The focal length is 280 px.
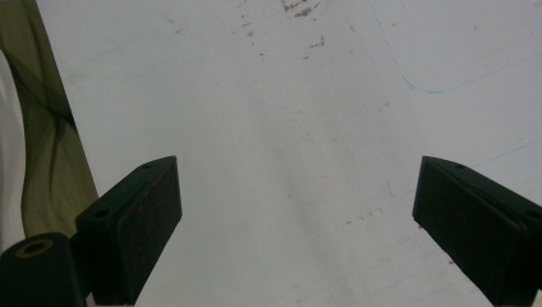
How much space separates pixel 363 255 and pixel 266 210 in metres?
0.09

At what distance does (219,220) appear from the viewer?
0.818 feet

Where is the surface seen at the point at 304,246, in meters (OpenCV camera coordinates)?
(0.030, 0.082, 0.245)

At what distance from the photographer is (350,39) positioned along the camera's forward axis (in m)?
0.26

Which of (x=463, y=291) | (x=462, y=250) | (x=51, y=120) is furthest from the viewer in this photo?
(x=51, y=120)

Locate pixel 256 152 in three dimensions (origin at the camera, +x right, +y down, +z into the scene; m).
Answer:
(-0.013, 0.000, 0.253)

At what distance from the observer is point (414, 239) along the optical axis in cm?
24.2

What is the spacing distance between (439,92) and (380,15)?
90 mm

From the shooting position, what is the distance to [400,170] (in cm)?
24.7

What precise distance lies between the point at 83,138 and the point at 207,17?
0.538 feet

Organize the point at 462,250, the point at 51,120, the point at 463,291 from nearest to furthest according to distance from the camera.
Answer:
the point at 462,250 → the point at 463,291 → the point at 51,120

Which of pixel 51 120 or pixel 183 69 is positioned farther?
pixel 51 120

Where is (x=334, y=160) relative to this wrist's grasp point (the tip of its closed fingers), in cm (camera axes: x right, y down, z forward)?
(4.8, 0.0, 13.8)

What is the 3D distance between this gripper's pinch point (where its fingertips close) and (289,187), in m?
0.14

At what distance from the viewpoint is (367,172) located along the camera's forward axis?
0.814 feet

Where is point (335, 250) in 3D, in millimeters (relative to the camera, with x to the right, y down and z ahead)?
(57, 85, 244)

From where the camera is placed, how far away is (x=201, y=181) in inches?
9.95

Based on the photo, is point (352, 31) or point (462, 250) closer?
point (462, 250)

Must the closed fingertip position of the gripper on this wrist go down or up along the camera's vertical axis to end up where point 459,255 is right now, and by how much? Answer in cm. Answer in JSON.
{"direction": "down", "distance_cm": 2.2}

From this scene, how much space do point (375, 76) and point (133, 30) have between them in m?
0.23

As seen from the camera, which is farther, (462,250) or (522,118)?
(522,118)

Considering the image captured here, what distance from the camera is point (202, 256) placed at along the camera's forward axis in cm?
24.8

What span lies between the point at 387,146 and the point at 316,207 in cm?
8.5

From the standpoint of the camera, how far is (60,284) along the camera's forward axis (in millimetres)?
50

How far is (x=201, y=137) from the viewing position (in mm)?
256

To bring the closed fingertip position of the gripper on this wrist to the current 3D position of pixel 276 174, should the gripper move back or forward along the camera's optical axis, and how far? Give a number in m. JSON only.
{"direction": "forward", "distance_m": 0.138}

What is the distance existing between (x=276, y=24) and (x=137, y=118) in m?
0.16
